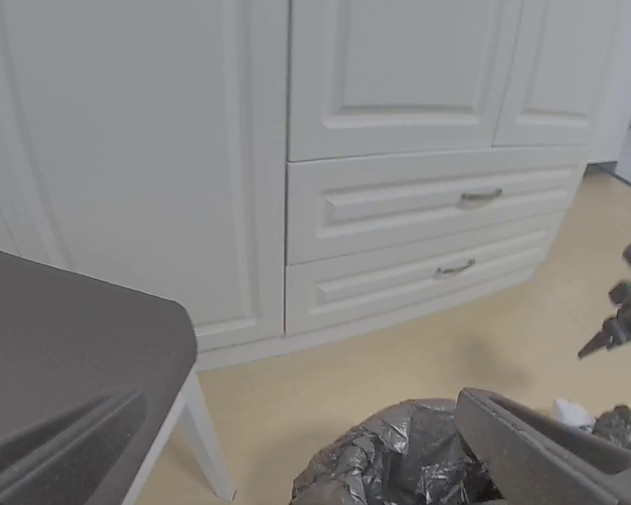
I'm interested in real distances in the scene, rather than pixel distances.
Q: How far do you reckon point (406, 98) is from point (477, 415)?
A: 0.479 m
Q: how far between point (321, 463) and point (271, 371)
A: 0.358 m
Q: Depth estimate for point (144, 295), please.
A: 0.262 m
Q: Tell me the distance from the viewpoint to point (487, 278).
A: 0.852 m
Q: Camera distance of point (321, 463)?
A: 0.365 m
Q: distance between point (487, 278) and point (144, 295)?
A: 0.834 m
